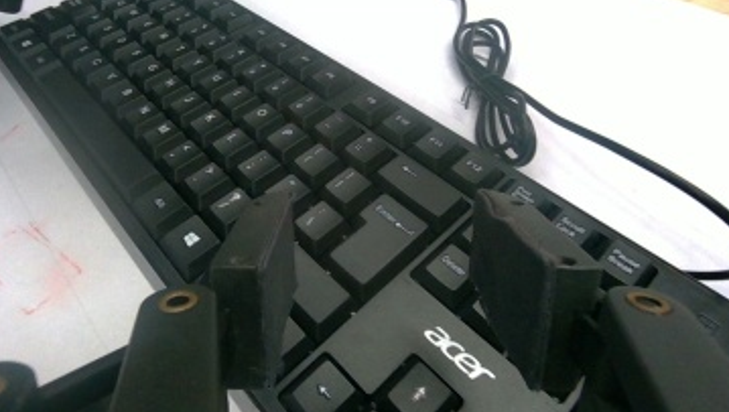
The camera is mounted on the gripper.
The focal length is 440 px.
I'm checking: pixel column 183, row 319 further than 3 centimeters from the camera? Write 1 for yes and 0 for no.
1
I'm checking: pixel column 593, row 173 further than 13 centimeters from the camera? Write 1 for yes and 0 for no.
1
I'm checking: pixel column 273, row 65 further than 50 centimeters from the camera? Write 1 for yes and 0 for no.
0
